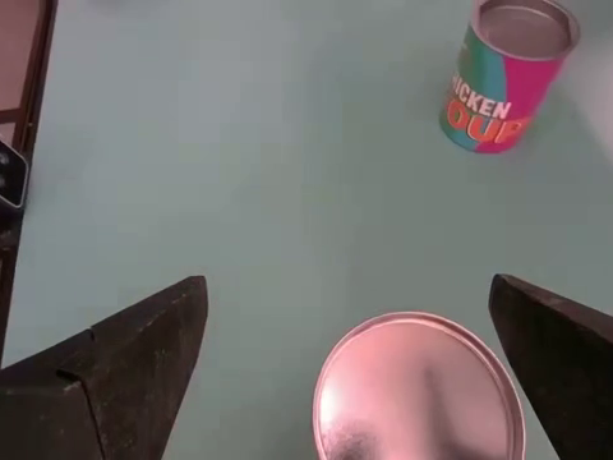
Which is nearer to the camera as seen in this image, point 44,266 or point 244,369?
point 244,369

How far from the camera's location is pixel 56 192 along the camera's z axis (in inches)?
12.36

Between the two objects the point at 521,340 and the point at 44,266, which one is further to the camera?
the point at 44,266

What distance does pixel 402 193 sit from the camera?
293mm

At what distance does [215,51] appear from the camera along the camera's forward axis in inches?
14.99

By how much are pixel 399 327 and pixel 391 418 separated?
3.1cm

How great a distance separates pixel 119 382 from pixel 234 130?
28.4 cm

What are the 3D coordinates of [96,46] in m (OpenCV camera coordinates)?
(-0.198, -0.173, 0.396)

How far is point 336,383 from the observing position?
145 mm

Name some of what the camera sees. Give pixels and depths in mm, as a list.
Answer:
- can (415, 391): 142 mm

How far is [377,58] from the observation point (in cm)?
36.3

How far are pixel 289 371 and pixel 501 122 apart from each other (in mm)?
210

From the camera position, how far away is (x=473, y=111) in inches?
10.86

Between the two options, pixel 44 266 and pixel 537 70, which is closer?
pixel 537 70

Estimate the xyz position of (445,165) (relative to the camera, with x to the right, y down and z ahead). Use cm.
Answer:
(10.2, -4.7, 30.2)

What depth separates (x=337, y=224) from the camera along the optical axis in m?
0.285

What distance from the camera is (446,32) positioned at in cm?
37.2

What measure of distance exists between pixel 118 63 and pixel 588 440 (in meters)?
0.426
